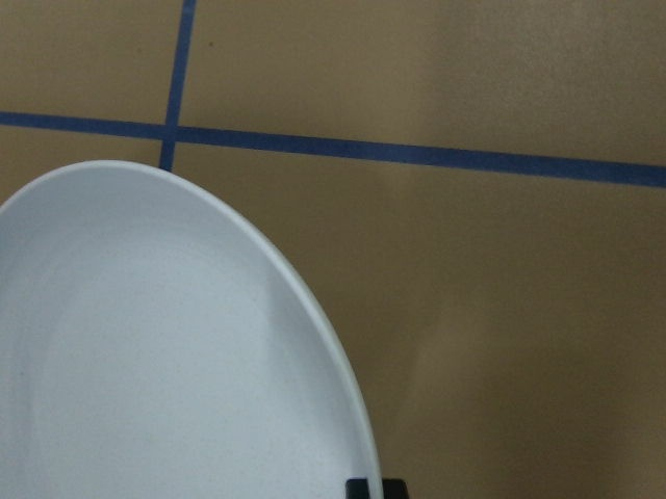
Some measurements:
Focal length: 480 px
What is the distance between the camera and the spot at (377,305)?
Maybe 262 mm.
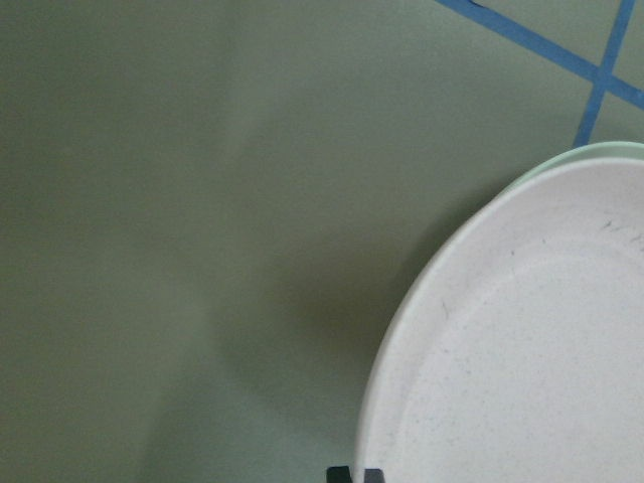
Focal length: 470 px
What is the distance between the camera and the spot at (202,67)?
Maybe 215 mm.
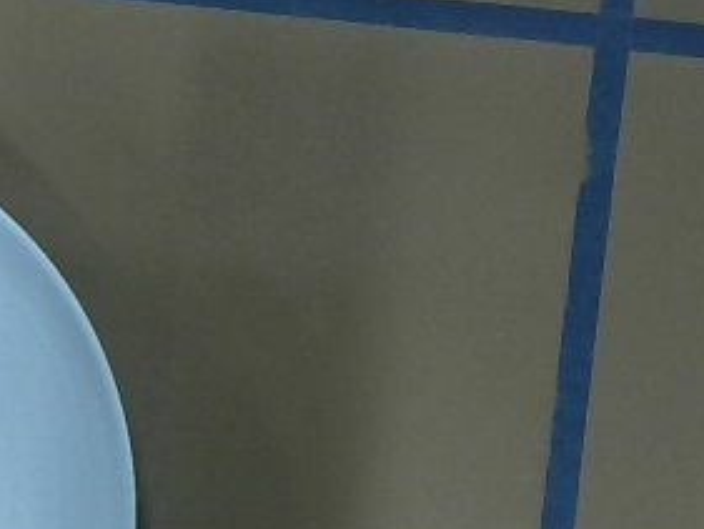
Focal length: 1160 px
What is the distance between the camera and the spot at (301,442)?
Maybe 354 mm.
